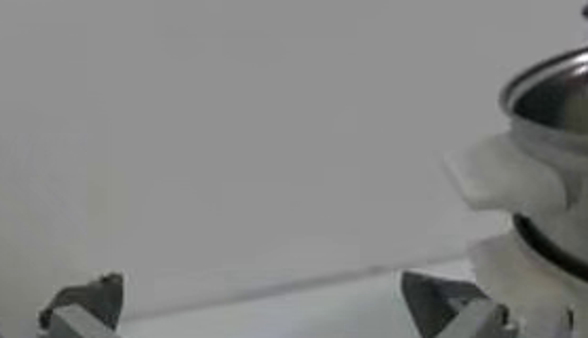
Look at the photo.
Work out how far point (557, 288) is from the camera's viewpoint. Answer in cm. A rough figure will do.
36 cm

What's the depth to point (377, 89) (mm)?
671 mm

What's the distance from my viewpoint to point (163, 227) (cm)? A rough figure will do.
69 cm

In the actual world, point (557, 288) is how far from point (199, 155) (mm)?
392 mm

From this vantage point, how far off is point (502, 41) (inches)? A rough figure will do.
26 in

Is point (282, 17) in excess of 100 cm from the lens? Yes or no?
no

